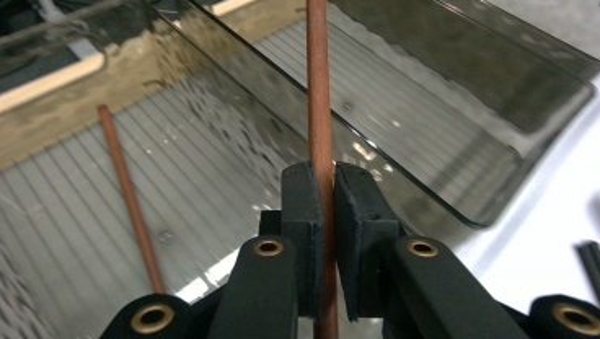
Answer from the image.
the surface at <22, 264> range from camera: 20.5 cm.
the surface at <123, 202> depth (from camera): 23.2 cm.
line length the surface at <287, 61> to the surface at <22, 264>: 25.2 cm.
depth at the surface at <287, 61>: 32.7 cm.
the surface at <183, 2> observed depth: 24.8 cm.
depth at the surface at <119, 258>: 21.2 cm.
